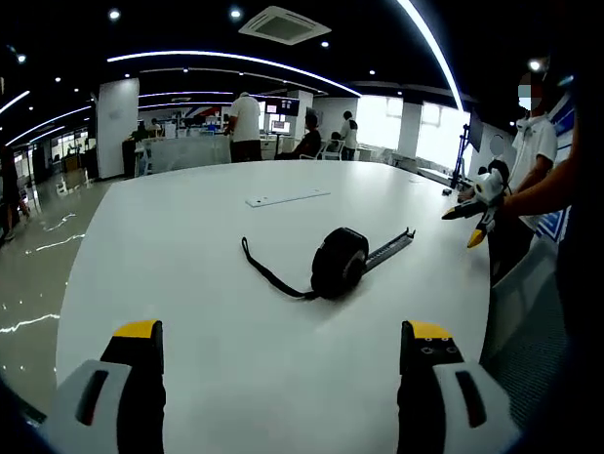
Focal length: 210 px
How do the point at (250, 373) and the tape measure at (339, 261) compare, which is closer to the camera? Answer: Pretty sure it's the point at (250, 373).
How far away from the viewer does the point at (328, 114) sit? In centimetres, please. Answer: The point at (328, 114) sits about 663cm away.
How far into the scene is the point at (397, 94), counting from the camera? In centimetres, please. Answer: Close to 470cm.
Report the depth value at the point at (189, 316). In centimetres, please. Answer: It's 21cm away.
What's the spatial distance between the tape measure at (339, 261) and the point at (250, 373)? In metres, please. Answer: My estimate is 0.17m.
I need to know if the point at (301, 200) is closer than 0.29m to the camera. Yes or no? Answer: No.
